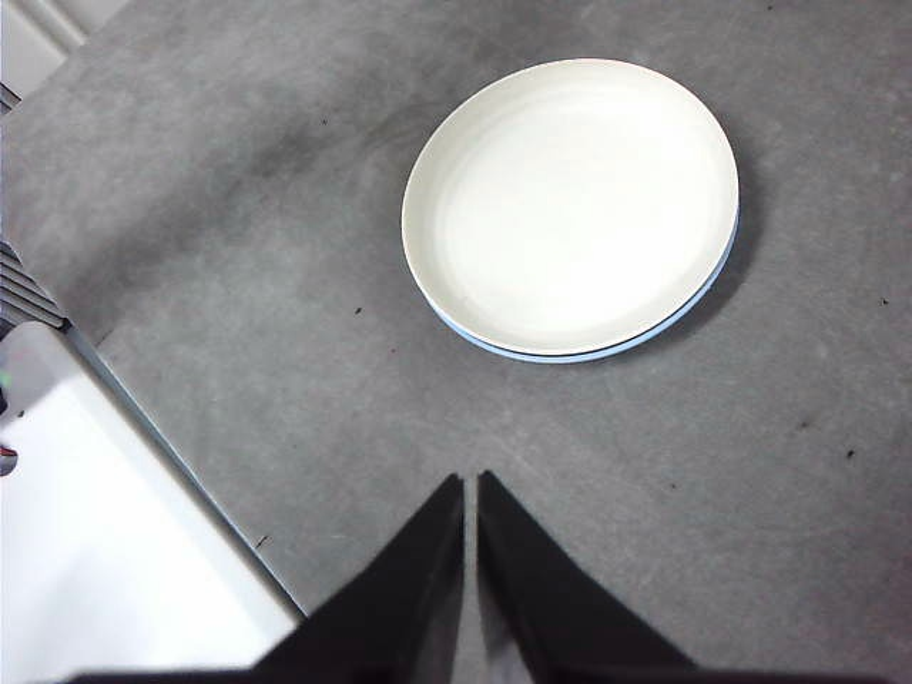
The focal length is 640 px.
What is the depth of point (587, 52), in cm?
48.1
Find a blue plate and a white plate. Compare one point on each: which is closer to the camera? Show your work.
Blue plate: at (670, 321), depth ≈ 35.6 cm
White plate: at (573, 204), depth ≈ 41.7 cm
Comparison: 35.6 < 41.7
Answer: blue plate
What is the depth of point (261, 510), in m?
0.400
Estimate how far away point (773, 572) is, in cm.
31.1
